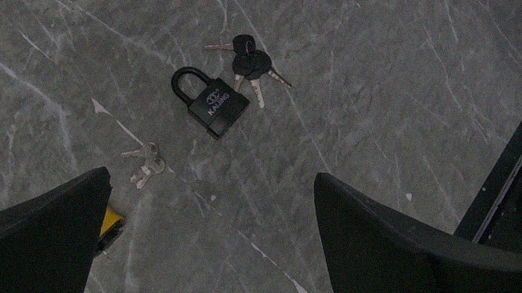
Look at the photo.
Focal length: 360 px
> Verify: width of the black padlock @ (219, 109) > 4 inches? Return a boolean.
false
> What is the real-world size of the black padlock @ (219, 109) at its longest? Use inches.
3.6 inches
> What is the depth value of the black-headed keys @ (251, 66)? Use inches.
17.0 inches
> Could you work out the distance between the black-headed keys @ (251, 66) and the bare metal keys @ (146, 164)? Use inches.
6.6 inches
